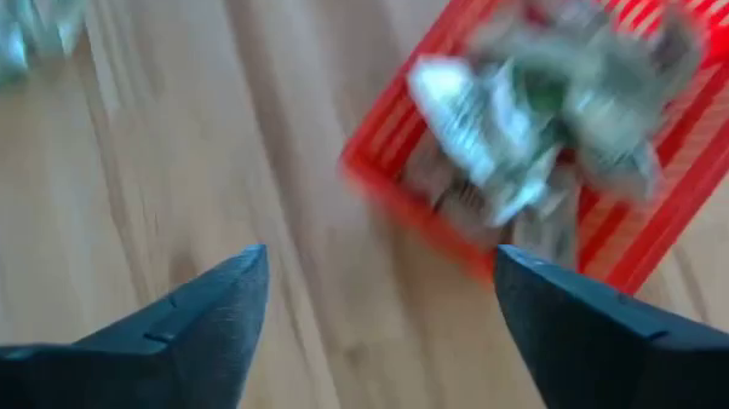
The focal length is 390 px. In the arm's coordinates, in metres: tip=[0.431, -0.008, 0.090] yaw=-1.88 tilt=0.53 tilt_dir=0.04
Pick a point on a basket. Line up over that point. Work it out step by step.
Basket: pixel (629, 234)
Going straight down, the gripper lands at: (407, 254)
Gap right in the image: about 0.085 m
Gap up in the image: about 0.008 m
Image right, in the arm's axes = (cos(yaw), sin(yaw)) = (cos(-1.88), sin(-1.88)) = (-0.304, -0.953)
Image up, in the arm's axes = (-sin(yaw), cos(yaw)) = (0.953, -0.304)
Move = gap right * image right + gap up * image up = 0.085 * (-0.304, -0.953) + 0.008 * (0.953, -0.304) = (-0.018, -0.083) m
Target = tip + move = (0.431, -0.008) + (-0.018, -0.083) = (0.413, -0.091) m
Length of the move = sqrt((-0.018)^2 + (-0.083)^2) = 0.085 m
Already lined up (within 0.02 m)? 0.085 >= 0.02, so no
